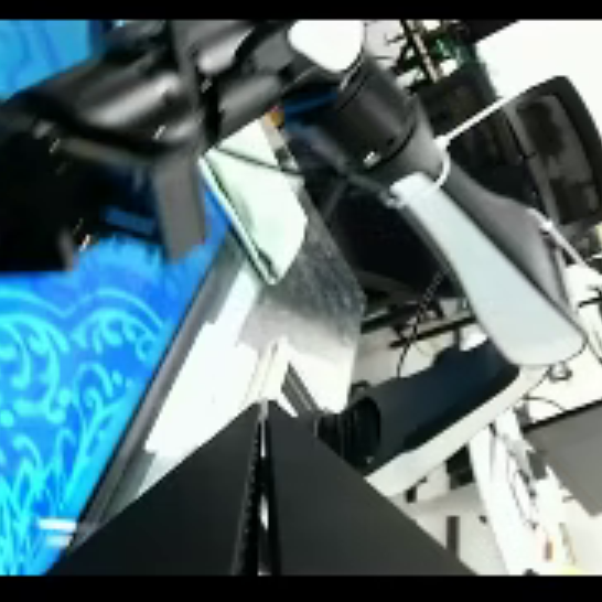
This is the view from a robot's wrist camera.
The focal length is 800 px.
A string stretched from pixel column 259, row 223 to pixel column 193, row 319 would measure 19 centimetres.
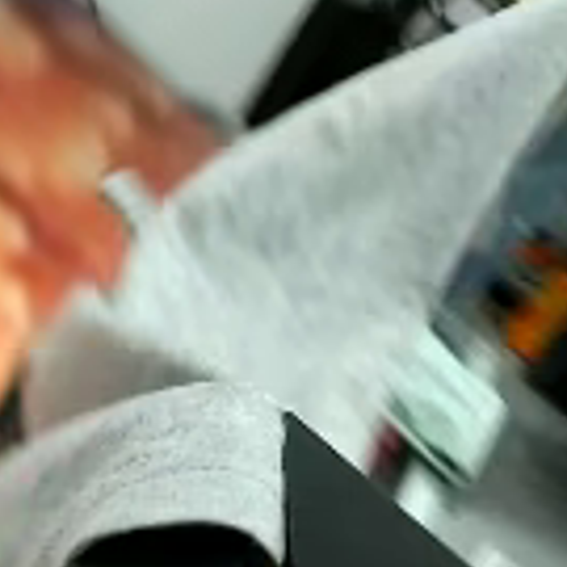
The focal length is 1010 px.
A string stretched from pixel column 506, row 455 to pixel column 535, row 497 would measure 6 centimetres.
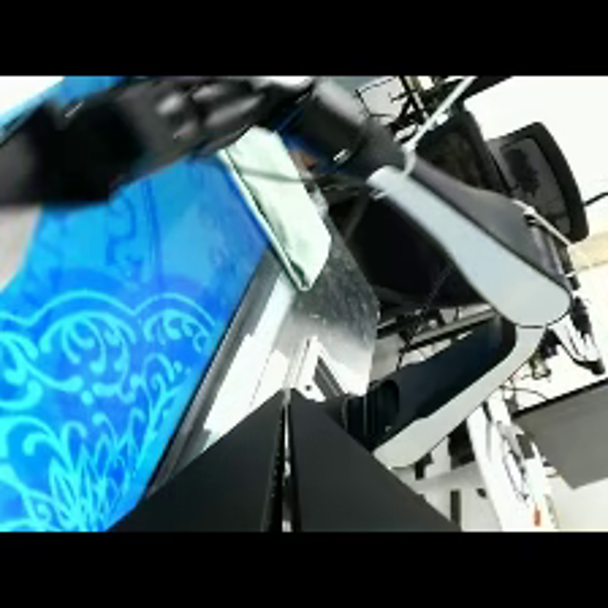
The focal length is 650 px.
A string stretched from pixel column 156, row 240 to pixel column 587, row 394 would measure 111 centimetres.
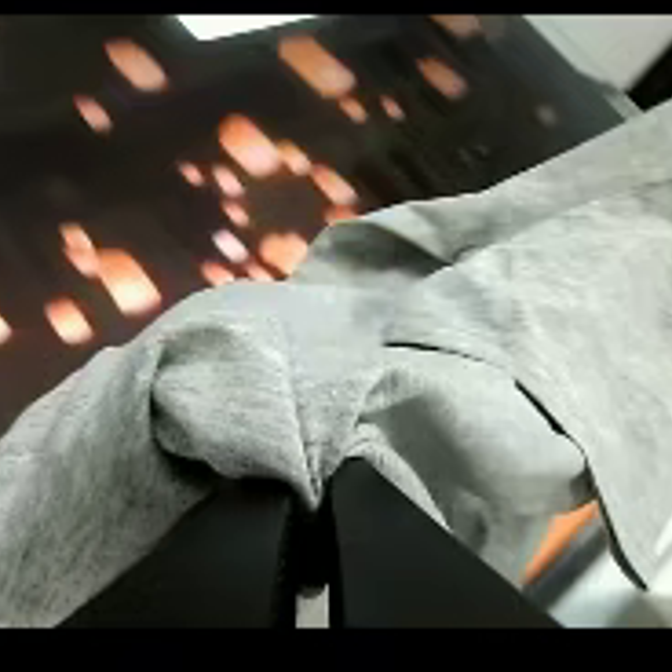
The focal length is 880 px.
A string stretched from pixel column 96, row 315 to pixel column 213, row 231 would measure 15 centimetres.
